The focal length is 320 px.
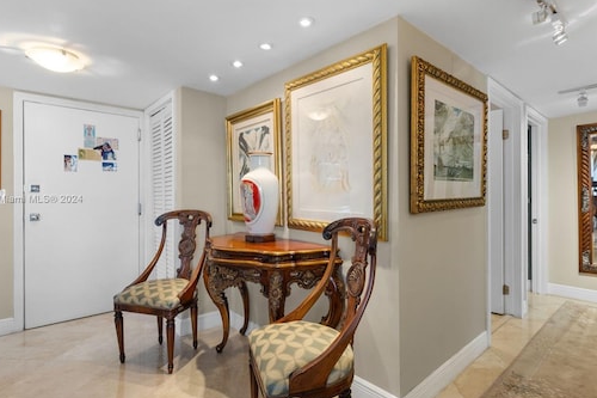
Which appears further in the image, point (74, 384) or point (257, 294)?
point (257, 294)

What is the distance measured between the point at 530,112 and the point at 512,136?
0.55 metres

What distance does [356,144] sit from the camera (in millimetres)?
1861

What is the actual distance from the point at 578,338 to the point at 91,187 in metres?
4.60

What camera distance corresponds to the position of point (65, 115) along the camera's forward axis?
3.17 metres

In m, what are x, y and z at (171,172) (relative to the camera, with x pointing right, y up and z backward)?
(-1.17, 0.24, -3.05)

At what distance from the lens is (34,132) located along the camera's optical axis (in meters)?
3.04

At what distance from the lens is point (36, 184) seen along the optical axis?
306cm

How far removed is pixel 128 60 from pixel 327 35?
4.67ft

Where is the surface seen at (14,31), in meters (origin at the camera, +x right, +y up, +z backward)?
(-1.62, 0.96, -1.93)

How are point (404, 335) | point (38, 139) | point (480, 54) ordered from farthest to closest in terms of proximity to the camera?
1. point (38, 139)
2. point (480, 54)
3. point (404, 335)

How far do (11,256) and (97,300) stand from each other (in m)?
0.81

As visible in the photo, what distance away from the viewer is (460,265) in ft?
7.02

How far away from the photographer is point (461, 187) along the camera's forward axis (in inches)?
83.1

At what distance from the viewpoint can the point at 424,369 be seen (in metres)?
1.84

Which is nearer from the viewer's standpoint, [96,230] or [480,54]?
[480,54]

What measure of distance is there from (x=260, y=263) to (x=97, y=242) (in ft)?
7.72

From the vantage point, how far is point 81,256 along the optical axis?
325cm

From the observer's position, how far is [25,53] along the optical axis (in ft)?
7.19

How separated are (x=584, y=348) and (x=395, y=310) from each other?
194 centimetres

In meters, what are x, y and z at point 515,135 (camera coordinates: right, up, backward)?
(2.07, 0.61, -3.01)

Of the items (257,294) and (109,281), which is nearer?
(257,294)

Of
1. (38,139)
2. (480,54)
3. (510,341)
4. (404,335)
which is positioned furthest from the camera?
(38,139)
